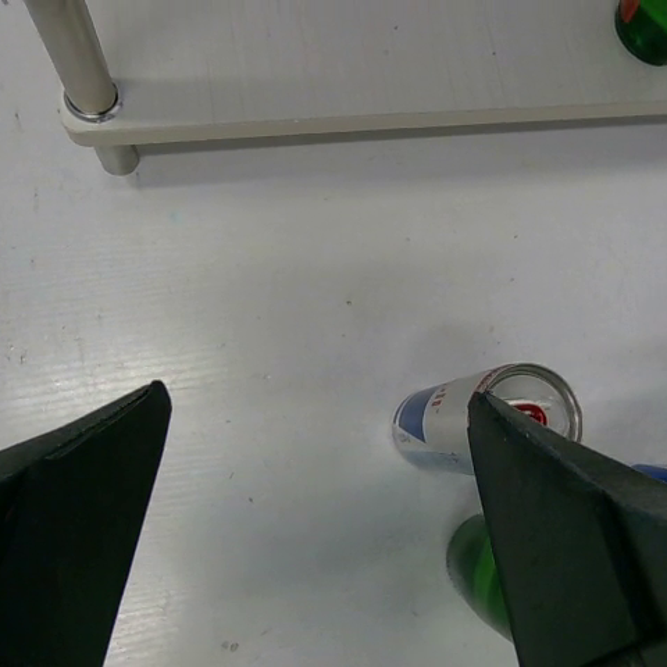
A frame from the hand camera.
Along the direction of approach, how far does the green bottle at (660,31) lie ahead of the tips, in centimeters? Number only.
29.6
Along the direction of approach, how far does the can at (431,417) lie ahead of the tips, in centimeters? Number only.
6.7
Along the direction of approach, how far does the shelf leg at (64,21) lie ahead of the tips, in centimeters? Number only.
17.0
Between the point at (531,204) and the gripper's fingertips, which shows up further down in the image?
The gripper's fingertips.
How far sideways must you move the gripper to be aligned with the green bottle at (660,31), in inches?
8.3 to the right
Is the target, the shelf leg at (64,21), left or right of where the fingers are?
left
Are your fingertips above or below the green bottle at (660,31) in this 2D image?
Below.
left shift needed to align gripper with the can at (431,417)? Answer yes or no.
No.
